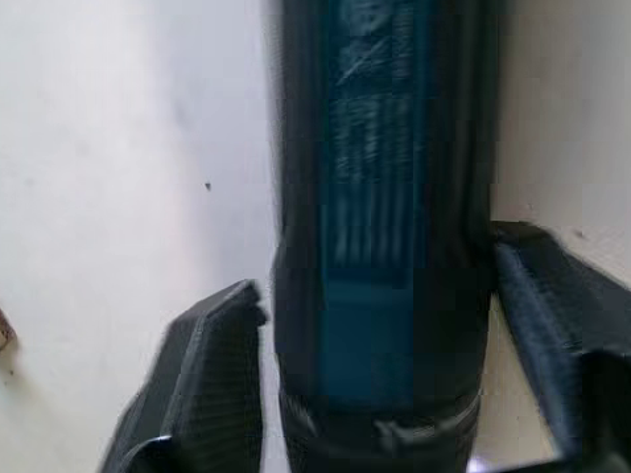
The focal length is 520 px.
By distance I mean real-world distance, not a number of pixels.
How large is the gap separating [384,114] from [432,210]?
0.049 ft

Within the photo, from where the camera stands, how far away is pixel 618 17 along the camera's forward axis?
0.076 meters

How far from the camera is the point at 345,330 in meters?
0.078

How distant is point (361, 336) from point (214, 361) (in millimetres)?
22

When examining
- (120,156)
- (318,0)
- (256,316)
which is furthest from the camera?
(120,156)

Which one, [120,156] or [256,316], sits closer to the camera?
[256,316]

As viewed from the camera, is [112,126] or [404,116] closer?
[404,116]

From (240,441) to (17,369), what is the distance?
0.161 m

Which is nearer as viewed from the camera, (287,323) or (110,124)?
(287,323)

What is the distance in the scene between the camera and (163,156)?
0.415 feet

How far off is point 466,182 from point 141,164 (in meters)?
0.087

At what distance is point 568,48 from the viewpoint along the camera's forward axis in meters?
0.080

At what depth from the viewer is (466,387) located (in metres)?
0.085

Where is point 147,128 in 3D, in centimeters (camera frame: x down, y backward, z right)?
(-2.6, -12.6, -4.1)

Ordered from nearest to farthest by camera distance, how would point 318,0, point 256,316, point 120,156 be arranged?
point 318,0 < point 256,316 < point 120,156

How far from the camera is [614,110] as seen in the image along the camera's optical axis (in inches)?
3.15

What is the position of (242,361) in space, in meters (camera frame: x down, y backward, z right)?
(0.021, -0.088, -0.012)

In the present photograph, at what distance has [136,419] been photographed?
0.065 meters

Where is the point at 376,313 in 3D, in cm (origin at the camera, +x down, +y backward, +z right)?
(1.1, -7.6, 0.9)

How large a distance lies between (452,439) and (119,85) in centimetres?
10.8

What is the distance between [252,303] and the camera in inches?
3.79

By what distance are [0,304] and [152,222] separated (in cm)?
9.8

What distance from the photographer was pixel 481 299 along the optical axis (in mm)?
81
